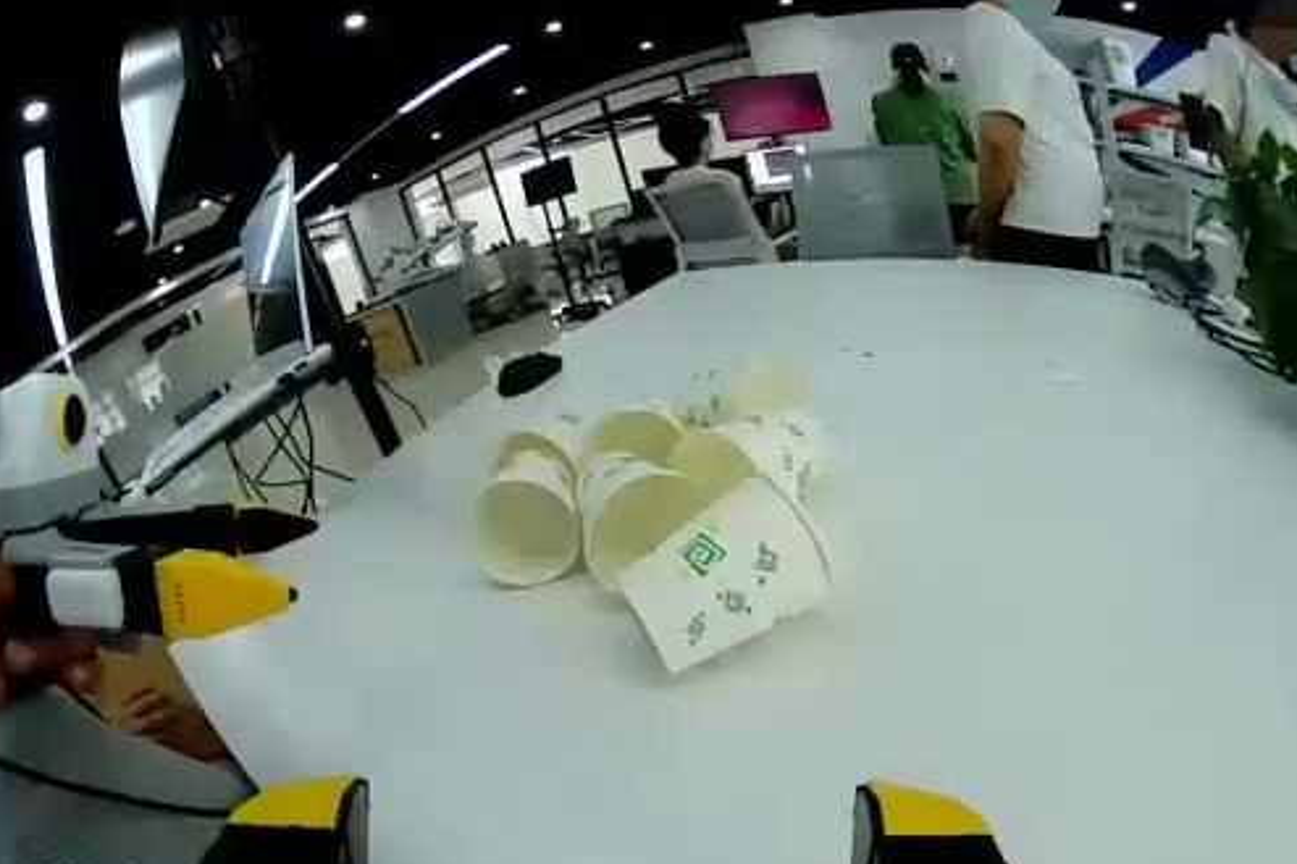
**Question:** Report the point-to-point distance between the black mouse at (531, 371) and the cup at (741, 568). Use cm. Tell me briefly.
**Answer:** Estimated: 54.3 cm.

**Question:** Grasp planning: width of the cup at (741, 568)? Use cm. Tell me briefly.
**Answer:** My estimate is 5.7 cm.

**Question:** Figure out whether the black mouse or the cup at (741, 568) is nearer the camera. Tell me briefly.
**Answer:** The cup, it seems.

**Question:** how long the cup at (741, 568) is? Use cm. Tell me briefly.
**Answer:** Best guess, 8.3 cm.

